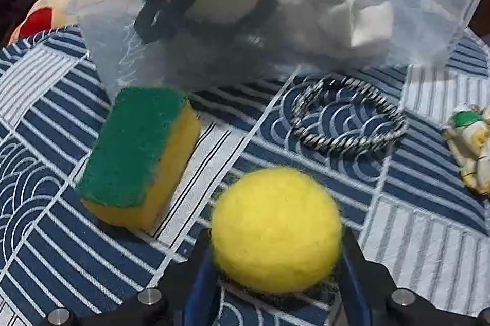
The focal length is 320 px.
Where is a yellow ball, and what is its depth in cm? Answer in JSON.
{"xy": [276, 225], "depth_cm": 10.1}
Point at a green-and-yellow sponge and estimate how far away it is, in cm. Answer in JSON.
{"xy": [147, 139], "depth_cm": 12.6}
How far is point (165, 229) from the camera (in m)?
0.134
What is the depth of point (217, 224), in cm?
10.8
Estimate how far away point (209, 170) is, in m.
0.153
